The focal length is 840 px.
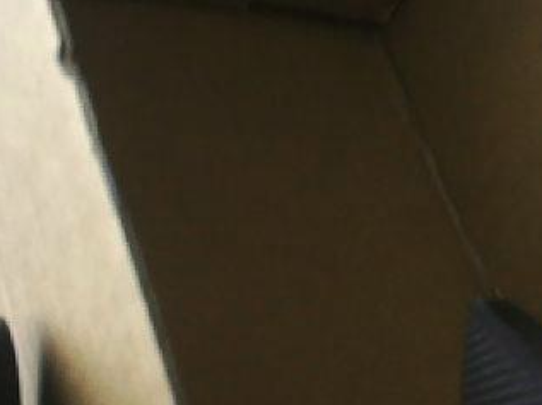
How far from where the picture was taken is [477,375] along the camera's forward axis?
116 millimetres

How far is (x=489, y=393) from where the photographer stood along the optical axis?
112 millimetres

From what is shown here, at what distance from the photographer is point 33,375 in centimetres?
12.8

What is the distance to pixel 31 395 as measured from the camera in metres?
0.13
